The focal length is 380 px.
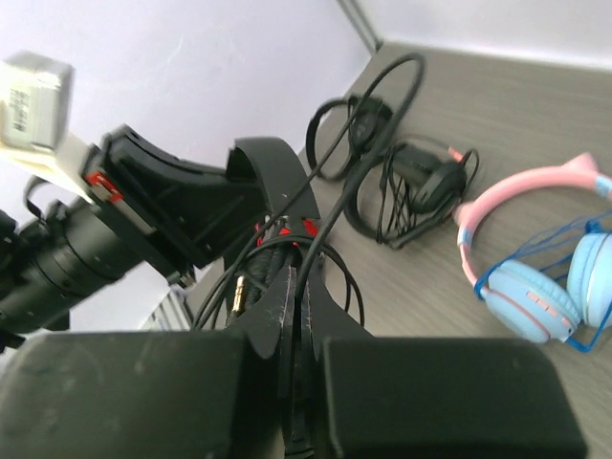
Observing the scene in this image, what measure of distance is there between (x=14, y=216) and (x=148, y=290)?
11.97 inches

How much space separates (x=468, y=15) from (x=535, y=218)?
0.350 meters

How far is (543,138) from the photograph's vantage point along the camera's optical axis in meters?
0.493

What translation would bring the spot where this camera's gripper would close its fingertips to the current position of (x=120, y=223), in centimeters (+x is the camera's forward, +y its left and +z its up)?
(6.9, 10.7, 2.1)

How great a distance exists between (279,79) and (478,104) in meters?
0.392

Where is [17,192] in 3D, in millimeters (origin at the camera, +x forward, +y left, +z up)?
(605, 474, 60)

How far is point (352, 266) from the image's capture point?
23.29 inches

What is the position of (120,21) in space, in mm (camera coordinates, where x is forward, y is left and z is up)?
(589, 298, 330)

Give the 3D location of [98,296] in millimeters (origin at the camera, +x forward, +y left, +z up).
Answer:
(785, 441, -143)

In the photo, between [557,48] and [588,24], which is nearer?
[588,24]

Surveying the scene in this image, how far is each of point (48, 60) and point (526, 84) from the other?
0.589 m

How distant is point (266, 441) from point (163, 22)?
2.344 feet

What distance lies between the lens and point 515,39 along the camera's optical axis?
1.832ft

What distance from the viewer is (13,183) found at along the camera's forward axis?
0.598m

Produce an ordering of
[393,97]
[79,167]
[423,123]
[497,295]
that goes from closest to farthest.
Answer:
[79,167] → [497,295] → [423,123] → [393,97]

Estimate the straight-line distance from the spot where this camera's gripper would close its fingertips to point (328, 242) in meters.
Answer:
0.496

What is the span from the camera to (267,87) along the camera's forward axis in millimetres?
764

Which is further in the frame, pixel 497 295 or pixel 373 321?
pixel 373 321

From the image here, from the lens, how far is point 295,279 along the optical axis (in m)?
0.123

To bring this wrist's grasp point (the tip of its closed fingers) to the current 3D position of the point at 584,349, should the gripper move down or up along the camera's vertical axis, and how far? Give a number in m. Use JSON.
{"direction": "down", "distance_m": 0.097}

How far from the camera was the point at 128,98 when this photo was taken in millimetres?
644

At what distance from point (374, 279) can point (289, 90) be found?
0.459 meters

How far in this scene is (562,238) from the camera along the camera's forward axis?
42.7cm

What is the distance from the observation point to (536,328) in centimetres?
35.4

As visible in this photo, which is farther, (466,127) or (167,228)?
(466,127)

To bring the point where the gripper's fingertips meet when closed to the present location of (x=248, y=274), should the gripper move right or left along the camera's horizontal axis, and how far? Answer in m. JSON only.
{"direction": "left", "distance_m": 0.024}

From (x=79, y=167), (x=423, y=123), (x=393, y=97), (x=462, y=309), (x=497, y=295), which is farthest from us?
(x=393, y=97)
